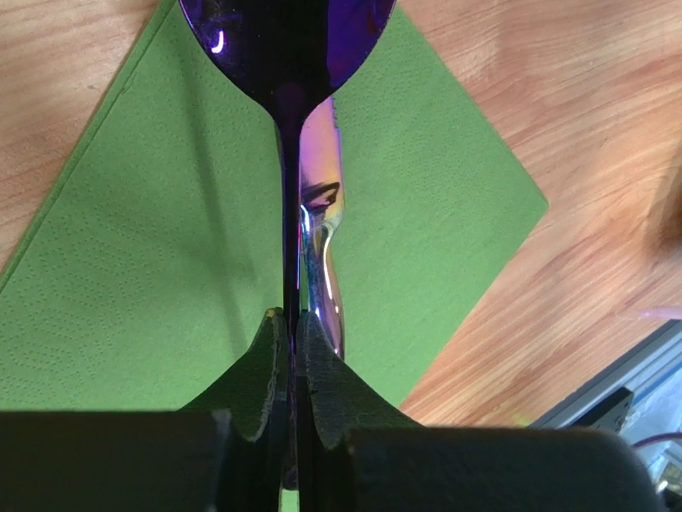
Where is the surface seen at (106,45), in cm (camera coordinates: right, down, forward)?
(-5.5, -5.0, 10.9)

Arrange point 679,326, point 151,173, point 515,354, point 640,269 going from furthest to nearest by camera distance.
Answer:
point 679,326, point 640,269, point 515,354, point 151,173

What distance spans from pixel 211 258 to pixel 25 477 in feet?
0.412

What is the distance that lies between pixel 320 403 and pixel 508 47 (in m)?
0.162

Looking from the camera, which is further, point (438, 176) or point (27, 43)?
point (438, 176)

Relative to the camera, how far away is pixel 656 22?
0.234 metres

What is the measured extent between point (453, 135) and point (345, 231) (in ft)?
0.185

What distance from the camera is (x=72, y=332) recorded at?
5.35 inches

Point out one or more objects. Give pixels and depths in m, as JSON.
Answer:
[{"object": "spoon", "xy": [292, 98], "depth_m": 0.111}]

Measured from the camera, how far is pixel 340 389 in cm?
8.6

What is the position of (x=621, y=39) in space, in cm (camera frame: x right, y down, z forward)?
(12.2, -9.5, 22.4)

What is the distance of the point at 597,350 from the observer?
393 millimetres

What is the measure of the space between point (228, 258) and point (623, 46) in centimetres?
20.0

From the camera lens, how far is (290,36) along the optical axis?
105 millimetres

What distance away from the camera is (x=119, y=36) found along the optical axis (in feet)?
0.362

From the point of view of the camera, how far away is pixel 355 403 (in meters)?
0.079

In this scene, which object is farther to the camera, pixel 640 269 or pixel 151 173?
pixel 640 269

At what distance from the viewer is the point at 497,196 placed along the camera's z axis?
22.4 cm
